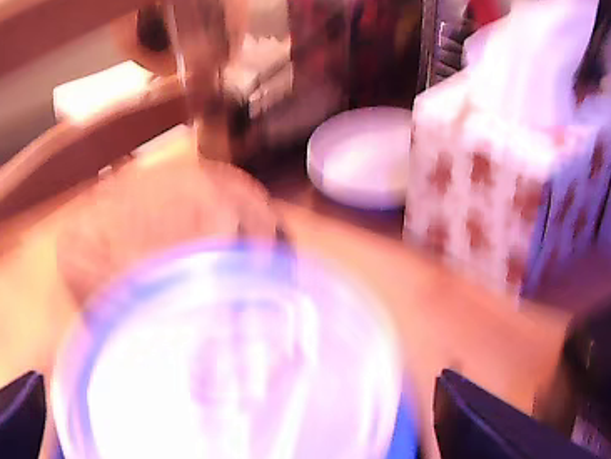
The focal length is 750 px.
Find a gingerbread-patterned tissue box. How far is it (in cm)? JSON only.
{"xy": [504, 197], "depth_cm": 51.8}
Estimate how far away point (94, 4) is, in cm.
72.5
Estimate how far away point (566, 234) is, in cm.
55.6
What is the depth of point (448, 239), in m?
0.587
